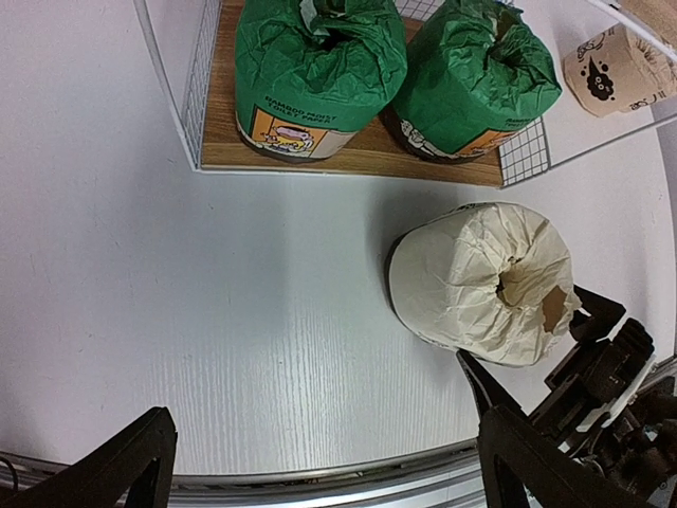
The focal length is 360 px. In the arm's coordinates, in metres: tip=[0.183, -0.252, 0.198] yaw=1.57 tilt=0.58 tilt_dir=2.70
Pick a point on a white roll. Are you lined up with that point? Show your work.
White roll: pixel (482, 279)
Going straight down, the gripper lands at: (262, 331)
Error right in the image ~ 0.123 m
Error up in the image ~ 0.042 m
Image right, in the arm's axes = (cos(yaw), sin(yaw)) = (cos(1.57), sin(1.57)) = (0.001, 1.000)
Image up, in the arm's axes = (-sin(yaw), cos(yaw)) = (-1.000, 0.001)
Move = error right * image right + error up * image up = 0.123 * (0.001, 1.000) + 0.042 * (-1.000, 0.001) = (-0.042, 0.123) m
Target = tip + move = (0.183, -0.252) + (-0.042, 0.123) = (0.141, -0.129) m
Distance to move = sqrt((-0.042)**2 + 0.123**2) = 0.130 m
Lined up (within 0.02 m)? 0.130 >= 0.02, so no
